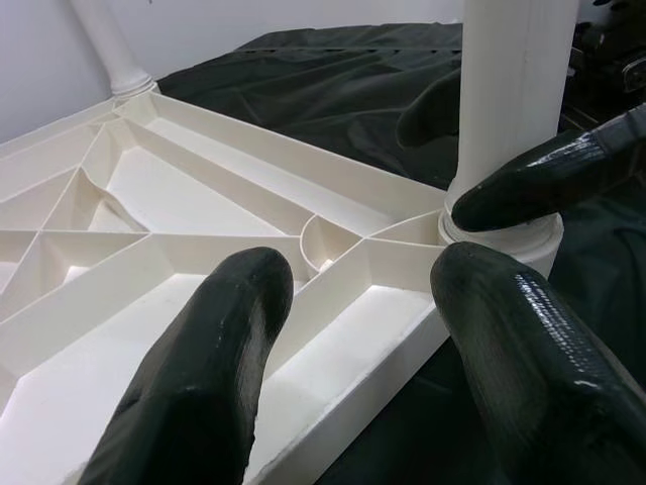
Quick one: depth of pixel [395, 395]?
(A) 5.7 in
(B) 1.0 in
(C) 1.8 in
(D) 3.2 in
(A) 5.7 in
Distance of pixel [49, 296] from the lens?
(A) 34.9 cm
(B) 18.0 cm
(B) 18.0 cm
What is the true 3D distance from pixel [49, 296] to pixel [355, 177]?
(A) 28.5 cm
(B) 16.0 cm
(B) 16.0 cm
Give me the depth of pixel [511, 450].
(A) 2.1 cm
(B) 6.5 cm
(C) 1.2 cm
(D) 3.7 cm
(B) 6.5 cm
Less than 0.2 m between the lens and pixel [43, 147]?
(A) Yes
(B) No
(B) No
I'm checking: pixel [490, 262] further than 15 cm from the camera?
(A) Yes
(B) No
(B) No
